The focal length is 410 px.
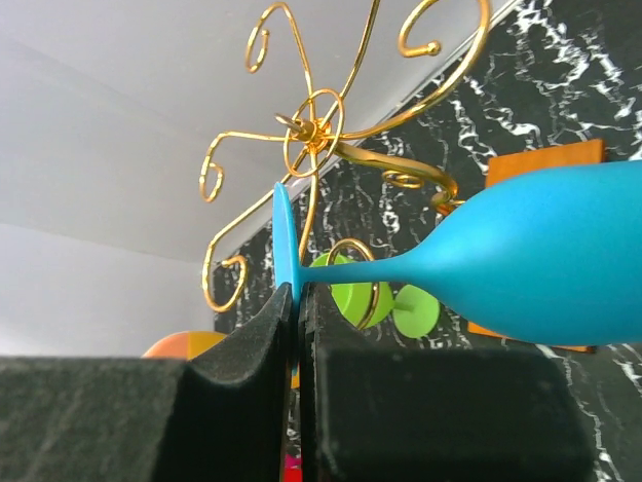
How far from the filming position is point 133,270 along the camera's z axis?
0.946m

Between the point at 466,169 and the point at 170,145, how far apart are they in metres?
0.506

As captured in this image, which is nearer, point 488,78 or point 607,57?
point 607,57

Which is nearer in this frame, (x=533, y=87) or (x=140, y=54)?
(x=533, y=87)

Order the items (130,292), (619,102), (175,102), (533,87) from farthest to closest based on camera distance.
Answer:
1. (130,292)
2. (175,102)
3. (533,87)
4. (619,102)

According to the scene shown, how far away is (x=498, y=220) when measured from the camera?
0.497 feet

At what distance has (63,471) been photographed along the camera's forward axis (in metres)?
0.028

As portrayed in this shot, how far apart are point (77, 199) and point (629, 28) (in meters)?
0.906

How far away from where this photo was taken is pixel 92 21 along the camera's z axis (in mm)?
530

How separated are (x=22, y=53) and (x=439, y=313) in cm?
66.3

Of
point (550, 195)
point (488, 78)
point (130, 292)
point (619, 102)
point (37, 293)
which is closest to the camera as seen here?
point (550, 195)

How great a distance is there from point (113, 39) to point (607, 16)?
2.012 ft

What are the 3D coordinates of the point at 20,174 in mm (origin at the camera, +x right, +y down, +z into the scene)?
(-543, -120, 723)

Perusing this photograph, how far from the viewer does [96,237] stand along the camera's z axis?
90.7 cm

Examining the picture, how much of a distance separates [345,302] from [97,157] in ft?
1.822

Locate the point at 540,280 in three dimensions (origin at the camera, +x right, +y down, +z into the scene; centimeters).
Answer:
(8.0, 1.4, 14.6)

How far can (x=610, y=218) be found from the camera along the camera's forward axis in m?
0.137

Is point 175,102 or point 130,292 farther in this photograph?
point 130,292

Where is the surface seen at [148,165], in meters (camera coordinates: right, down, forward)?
(-0.323, -0.140, 0.755)

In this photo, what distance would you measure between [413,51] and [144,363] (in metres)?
0.176

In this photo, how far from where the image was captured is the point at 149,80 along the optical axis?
0.612m

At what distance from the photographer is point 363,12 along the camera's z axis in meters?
0.560

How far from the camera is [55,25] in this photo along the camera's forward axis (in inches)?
20.75
